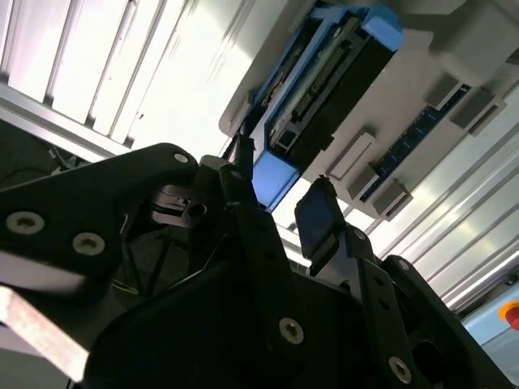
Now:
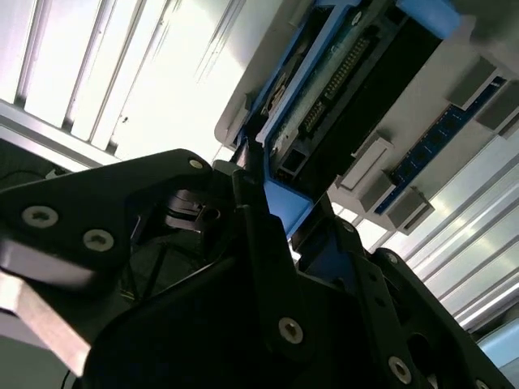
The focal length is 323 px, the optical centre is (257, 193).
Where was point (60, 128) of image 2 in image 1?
[83, 124]
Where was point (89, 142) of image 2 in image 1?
[109, 136]
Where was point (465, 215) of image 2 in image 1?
[446, 205]
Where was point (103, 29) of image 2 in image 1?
[123, 36]
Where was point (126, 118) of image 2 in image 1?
[142, 115]
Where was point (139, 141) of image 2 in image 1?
[153, 135]
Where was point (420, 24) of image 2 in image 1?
[376, 44]
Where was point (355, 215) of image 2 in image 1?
[346, 205]
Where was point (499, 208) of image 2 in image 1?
[475, 199]
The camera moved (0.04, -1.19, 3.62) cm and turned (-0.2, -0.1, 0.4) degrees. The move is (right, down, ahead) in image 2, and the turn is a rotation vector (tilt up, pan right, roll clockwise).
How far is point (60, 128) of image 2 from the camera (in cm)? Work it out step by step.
Match in image 1: (83, 124)
Lens distortion: small
With the camera's turn undone = (83, 124) rotated by (0.2, 0.1, -0.4) degrees = (83, 124)
Shift in x = 83 - 60 = 23 px
Pixels from centre = 83 - 257 = -174 px
Depth = (focal length · move right - pixels from centre · move ahead) / shift = (323 · 0.04 - (-174) · 3.62) / 23 = (12.92 - (-629.88)) / 23 = 642.8 / 23 = 27.9 cm
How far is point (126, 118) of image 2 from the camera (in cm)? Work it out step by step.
Match in image 1: (142, 115)
Lens distortion: small
With the camera's turn undone = (142, 115) rotated by (0.2, 0.1, -0.4) degrees = (142, 115)
Shift in x = 142 - 126 = 16 px
Pixels from centre = 142 - 257 = -115 px
Depth = (focal length · move right - pixels from centre · move ahead) / shift = (323 · 0.04 - (-115) · 3.62) / 16 = (12.92 - (-416.3)) / 16 = 429.22 / 16 = 26.8 cm
